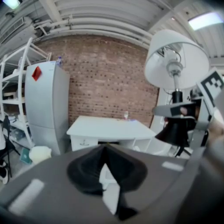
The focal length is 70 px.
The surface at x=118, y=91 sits 133 centimetres from the camera.
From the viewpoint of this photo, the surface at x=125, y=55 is 116 centimetres away.
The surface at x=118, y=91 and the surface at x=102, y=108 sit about 49 centimetres from each other.
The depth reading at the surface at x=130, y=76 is 130 centimetres.
